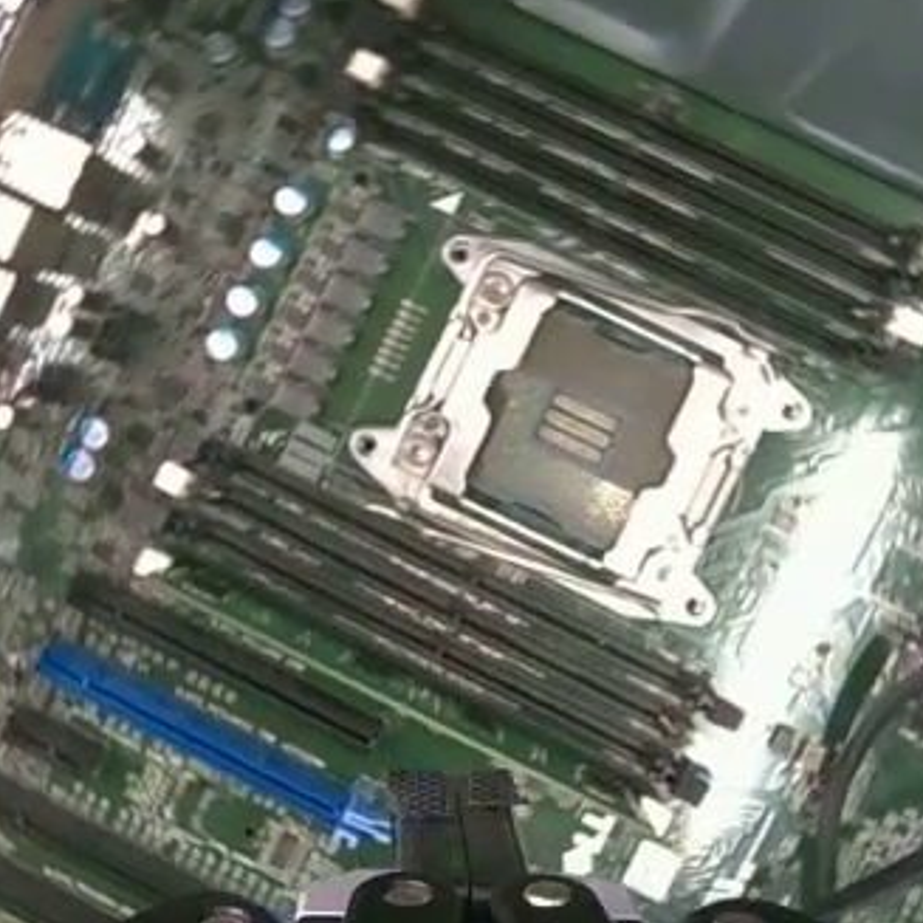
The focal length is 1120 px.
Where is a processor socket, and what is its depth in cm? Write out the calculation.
Pixel: (574, 441)
Edge pixels: (436, 356), (728, 498)
Size in the image = √((728 - 436)² + (498 - 356)²) = 325 px
Actual size ≈ 8.3 cm
Distance = focal length · actual size / size in the image = 1120 · 8.3 / 325 = 28.6 cm
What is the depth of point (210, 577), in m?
0.294
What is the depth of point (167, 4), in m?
0.295
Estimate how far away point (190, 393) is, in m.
0.296
